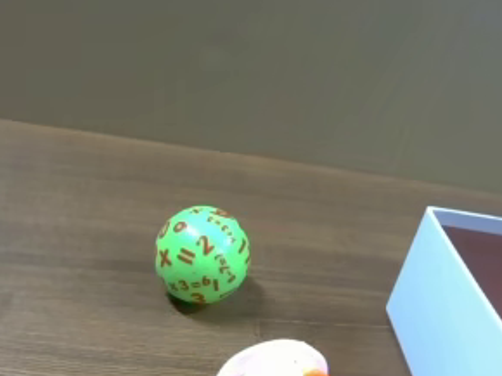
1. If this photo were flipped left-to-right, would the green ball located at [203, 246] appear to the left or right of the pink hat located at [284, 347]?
Right.
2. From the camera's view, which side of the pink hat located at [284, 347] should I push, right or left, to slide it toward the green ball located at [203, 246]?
Right.
